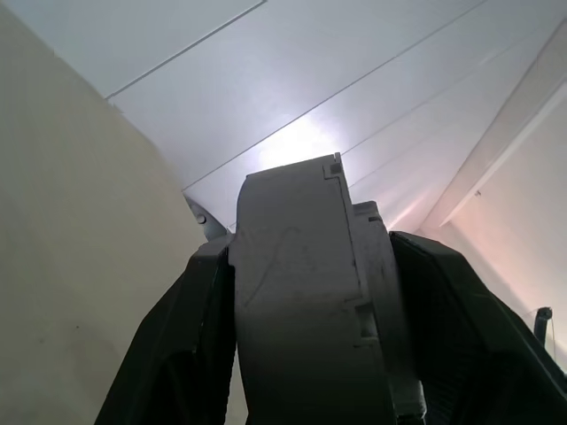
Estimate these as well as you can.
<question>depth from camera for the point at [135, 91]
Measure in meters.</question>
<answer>Somewhere near 0.686 meters.</answer>
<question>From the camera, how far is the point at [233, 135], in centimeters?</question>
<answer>Around 93.0 centimeters.</answer>
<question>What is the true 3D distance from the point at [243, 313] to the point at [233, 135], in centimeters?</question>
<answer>roughly 89.8 centimeters</answer>
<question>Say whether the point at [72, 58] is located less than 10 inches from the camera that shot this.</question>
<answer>No</answer>
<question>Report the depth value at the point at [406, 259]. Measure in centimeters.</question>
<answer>Roughly 8.2 centimeters.</answer>
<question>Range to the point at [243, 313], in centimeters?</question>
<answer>Close to 7.2 centimeters.</answer>
